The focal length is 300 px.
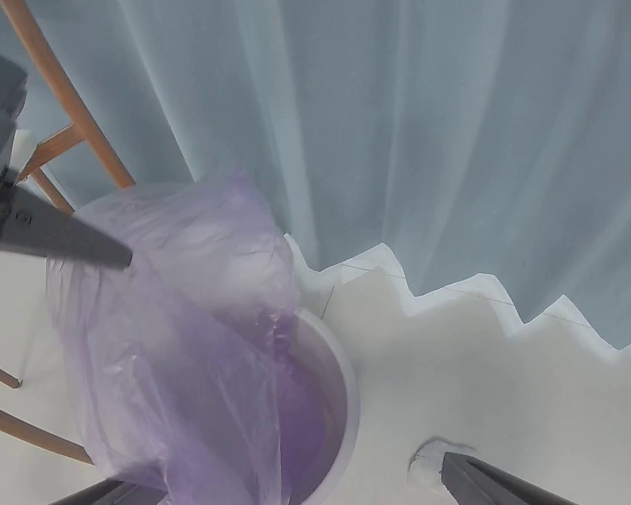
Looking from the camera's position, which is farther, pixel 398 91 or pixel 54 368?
pixel 54 368

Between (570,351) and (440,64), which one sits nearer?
(440,64)

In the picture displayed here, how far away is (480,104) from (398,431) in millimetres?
442

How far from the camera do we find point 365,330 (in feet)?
1.683

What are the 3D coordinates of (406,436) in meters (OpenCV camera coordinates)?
(0.143, 0.271, 0.380)

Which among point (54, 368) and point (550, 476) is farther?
point (54, 368)

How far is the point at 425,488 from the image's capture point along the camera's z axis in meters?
0.321

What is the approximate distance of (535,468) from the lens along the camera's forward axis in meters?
0.308

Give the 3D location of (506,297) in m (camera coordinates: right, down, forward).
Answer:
(0.375, 0.072, 0.517)

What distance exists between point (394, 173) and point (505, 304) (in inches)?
13.15

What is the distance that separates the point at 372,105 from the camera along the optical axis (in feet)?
1.149

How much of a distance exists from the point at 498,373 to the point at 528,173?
31.8 centimetres

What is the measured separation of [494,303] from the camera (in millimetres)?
513

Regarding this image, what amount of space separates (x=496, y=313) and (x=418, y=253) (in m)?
0.207

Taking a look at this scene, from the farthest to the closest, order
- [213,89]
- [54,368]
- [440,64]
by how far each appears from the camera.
[54,368] > [213,89] > [440,64]

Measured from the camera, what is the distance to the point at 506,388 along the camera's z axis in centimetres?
40.3

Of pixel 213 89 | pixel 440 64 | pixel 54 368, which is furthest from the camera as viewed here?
pixel 54 368

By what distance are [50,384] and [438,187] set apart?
2.900 feet

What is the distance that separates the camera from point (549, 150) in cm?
30.2

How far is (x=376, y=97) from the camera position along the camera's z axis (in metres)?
0.346

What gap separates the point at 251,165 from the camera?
489 millimetres

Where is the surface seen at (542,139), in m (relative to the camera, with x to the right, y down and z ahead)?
(0.258, -0.142, 0.291)

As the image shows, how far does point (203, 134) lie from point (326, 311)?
36.7 cm
